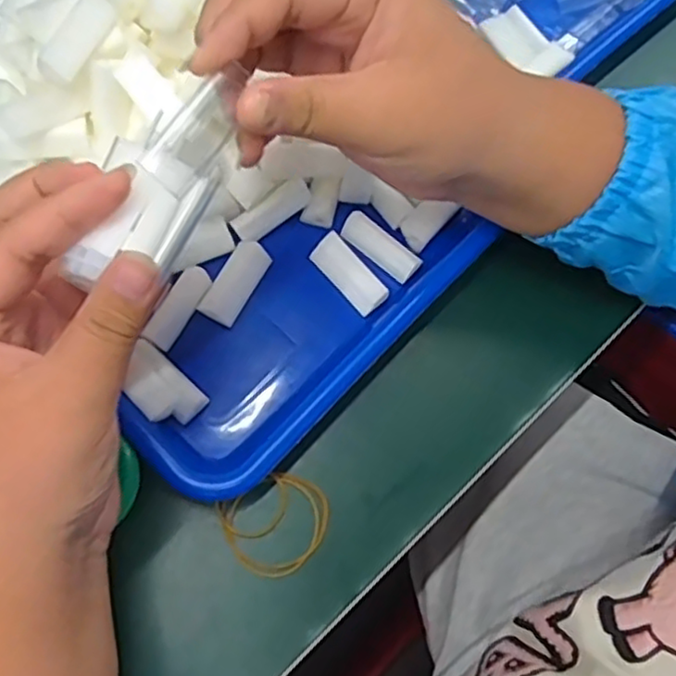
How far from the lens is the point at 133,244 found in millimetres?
233

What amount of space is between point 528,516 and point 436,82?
13.50 inches

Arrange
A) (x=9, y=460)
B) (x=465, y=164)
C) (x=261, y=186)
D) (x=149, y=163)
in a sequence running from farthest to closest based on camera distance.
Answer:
1. (x=261, y=186)
2. (x=465, y=164)
3. (x=149, y=163)
4. (x=9, y=460)

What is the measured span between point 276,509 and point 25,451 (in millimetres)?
144

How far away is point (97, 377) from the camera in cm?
21.4

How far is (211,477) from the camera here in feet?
1.009

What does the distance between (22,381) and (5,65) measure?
20.7cm

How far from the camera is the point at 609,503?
0.479 m

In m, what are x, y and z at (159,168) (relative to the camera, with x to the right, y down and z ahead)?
(-0.065, -0.062, 0.236)

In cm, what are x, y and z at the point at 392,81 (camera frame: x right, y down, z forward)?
(2.0, -9.9, 25.6)

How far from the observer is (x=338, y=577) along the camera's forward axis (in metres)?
0.326

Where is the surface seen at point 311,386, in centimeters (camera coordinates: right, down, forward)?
(-1.5, 2.5, 34.9)

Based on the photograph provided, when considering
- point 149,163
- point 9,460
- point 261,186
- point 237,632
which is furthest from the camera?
point 261,186

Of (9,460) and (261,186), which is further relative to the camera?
(261,186)

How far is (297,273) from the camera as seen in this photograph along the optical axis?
1.183 feet

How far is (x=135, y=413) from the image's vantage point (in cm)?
30.8

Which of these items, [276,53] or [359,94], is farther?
[276,53]

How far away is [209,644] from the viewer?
1.010 feet

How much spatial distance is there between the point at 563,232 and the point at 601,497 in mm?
239

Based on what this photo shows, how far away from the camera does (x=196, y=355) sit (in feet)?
1.121

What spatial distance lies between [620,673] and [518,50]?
333 millimetres

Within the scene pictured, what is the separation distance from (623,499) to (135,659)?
33.9cm

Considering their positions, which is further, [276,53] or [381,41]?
[276,53]
